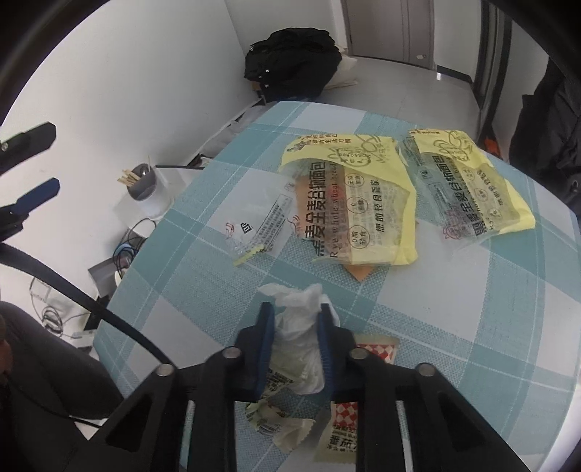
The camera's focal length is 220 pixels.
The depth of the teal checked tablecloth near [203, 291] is 15.3cm.
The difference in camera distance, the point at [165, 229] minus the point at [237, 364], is 11.6cm.
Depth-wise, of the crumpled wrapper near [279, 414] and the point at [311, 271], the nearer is the crumpled wrapper near [279, 414].
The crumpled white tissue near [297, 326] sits 11.0cm from the camera.
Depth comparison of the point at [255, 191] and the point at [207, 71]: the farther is the point at [207, 71].
